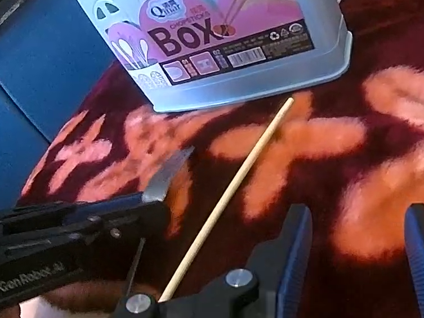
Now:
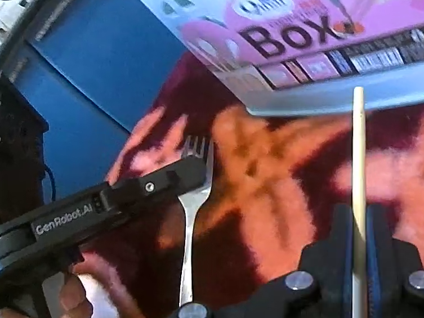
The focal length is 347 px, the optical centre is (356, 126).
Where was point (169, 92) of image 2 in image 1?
[92, 100]
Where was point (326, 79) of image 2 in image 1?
[211, 74]
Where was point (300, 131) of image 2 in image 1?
[190, 117]
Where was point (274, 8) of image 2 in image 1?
[173, 13]
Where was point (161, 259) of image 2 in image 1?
hidden
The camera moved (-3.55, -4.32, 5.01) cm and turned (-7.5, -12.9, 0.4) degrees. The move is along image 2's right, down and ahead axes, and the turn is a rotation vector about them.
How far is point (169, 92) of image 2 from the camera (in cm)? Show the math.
Same point in image 1: (92, 100)
Lens distortion: too large to triangulate
Depth ≈ 35.4 cm
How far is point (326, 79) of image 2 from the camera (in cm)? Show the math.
Same point in image 1: (211, 74)
Lens distortion: too large to triangulate
Depth ≈ 20.0 cm
